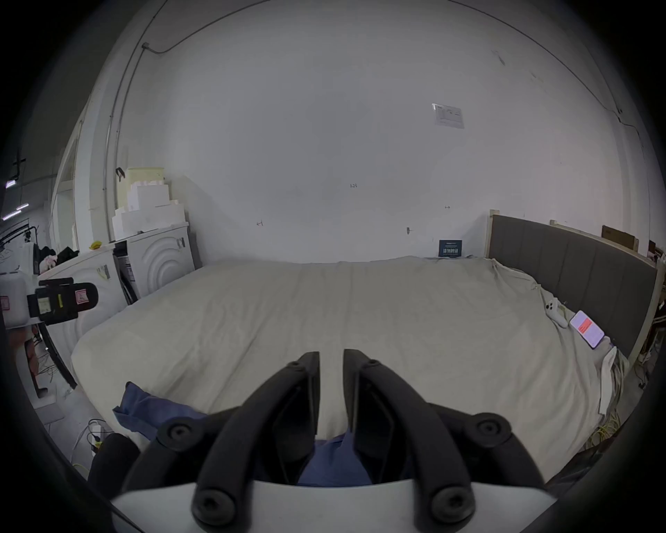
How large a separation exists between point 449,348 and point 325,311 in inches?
15.69

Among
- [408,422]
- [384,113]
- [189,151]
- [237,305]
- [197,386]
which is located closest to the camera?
[408,422]

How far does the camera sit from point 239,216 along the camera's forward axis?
127.6 centimetres

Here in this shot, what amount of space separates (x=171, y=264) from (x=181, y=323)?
2.584 feet

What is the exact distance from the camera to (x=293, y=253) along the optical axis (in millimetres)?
1312

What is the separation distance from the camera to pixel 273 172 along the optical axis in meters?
1.16

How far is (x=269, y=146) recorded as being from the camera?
110.5 cm

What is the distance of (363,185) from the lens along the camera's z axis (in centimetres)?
113.7

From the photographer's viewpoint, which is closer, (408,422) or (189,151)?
(408,422)

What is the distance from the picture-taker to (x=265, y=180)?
1.18 meters

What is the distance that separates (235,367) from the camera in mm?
403

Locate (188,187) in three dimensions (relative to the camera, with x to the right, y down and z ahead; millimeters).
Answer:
(-1180, -645, 1244)

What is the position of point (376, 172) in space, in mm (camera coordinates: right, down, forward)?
(262, -577, 1103)

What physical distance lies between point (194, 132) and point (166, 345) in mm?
1601

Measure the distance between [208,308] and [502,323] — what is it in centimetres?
104.3

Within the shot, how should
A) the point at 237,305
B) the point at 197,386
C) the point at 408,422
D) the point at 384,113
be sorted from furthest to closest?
the point at 384,113 > the point at 237,305 > the point at 197,386 > the point at 408,422

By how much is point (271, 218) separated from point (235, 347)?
0.97m

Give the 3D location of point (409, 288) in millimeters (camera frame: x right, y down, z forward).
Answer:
(311, 89, 764)

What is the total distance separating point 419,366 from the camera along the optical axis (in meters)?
0.39

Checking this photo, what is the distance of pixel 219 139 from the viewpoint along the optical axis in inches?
43.42

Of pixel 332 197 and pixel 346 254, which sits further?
pixel 346 254

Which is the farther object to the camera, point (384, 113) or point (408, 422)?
point (384, 113)

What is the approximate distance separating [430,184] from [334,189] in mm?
616
